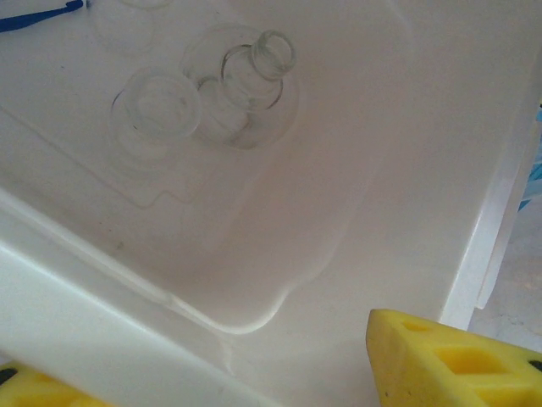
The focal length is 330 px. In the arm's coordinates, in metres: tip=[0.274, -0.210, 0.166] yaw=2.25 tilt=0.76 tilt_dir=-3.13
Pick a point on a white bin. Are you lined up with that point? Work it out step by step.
White bin: pixel (221, 281)
Going straight down, the gripper lands at: (155, 282)
Offset right in the picture ≈ 0.040 m
Offset up in the picture ≈ -0.001 m
Picture right, in the arm's axes = (cos(yaw), sin(yaw)) = (cos(2.25), sin(2.25)) = (-0.628, 0.778)
Picture up, in the arm's axes = (-sin(yaw), cos(yaw)) = (-0.778, -0.628)
Move = offset right · picture right + offset up · picture up = 0.040 · (-0.628, 0.778) + (-0.001) · (-0.778, -0.628) = (-0.024, 0.032) m
Target = tip + move = (0.274, -0.210) + (-0.024, 0.032) = (0.250, -0.178) m
Length of the move = √((-0.024)² + 0.032²) = 0.040 m
Lined up (within 0.02 m)? 0.040 ≥ 0.02, so no
